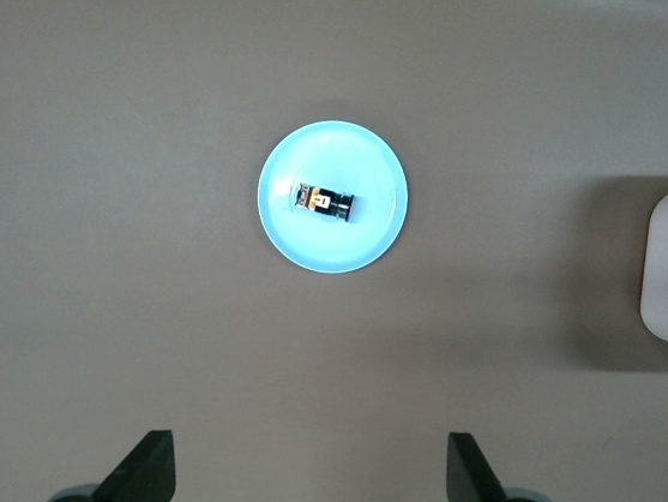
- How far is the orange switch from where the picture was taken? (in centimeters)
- approximately 55.7 cm
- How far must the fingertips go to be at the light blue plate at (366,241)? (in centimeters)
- approximately 44.6 cm
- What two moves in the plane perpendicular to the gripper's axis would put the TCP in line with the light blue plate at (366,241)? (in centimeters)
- 4.3 cm to the right / 7.6 cm up
